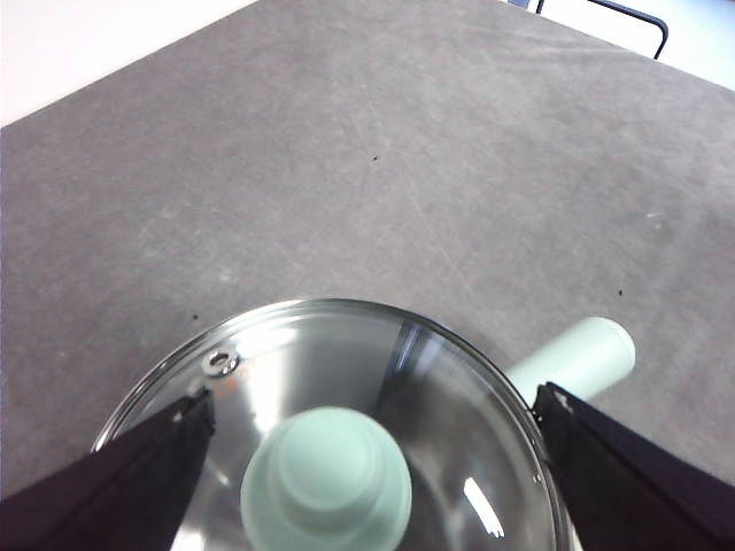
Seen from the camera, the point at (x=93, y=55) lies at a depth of 52cm.
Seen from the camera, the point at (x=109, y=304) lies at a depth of 37cm.
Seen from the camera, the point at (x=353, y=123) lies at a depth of 52cm.
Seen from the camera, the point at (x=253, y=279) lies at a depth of 40cm.
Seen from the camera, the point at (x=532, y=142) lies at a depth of 52cm.
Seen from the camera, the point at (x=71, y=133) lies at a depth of 48cm.
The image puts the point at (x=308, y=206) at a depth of 45cm.
